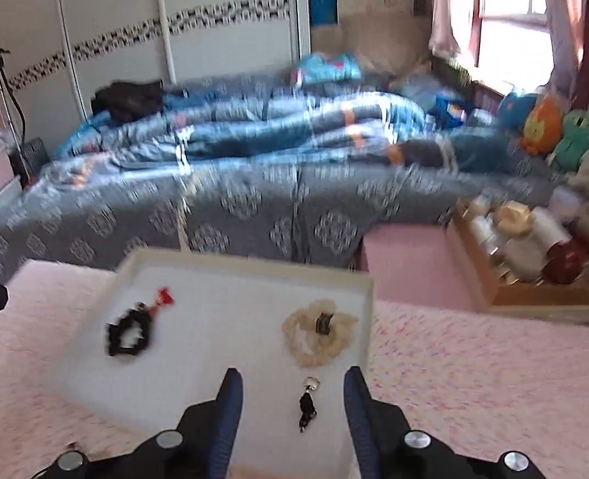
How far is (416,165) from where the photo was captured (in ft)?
2.67

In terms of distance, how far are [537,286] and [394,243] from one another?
0.28 m

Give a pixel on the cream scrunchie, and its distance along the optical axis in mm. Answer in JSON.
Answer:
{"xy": [318, 338], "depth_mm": 337}

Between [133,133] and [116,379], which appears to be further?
[133,133]

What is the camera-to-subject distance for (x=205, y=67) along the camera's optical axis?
2.27 metres

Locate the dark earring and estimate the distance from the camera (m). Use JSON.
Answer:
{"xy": [308, 405], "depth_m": 0.283}

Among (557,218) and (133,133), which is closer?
(557,218)

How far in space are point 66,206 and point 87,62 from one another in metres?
2.34

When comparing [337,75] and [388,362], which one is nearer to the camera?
[388,362]

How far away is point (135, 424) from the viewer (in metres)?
0.27

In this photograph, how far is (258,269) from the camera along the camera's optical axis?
0.41 meters

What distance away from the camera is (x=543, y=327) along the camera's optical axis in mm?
340

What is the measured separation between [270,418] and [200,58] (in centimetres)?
256.3

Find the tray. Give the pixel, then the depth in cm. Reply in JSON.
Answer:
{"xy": [253, 347], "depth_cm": 34.6}

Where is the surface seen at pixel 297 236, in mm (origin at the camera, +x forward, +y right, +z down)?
(696, 6, -6)

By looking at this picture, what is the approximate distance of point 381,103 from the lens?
3.990ft

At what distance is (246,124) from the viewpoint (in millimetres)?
1338

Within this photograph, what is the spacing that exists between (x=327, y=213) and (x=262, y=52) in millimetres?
2036

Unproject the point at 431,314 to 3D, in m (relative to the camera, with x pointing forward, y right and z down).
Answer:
(0.371, 0.162, 0.084)

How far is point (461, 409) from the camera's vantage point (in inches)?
10.76
